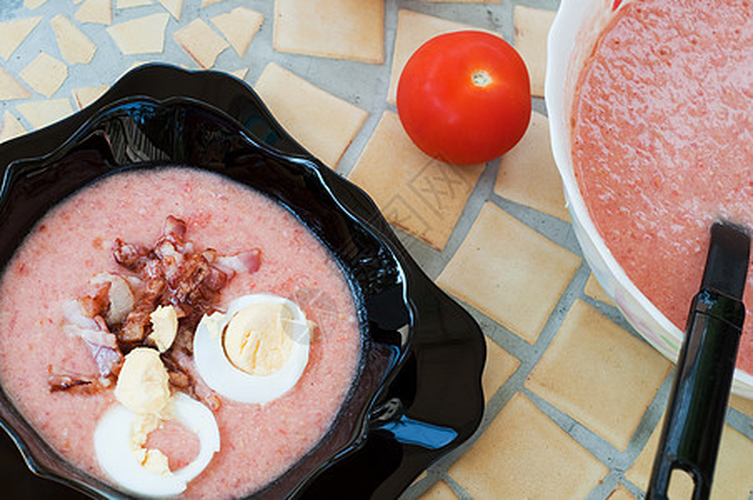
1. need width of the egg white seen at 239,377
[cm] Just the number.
4.6
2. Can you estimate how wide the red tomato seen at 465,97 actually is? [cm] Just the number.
5.9
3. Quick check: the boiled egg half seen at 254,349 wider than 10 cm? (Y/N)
N
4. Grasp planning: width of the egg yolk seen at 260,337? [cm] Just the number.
2.8
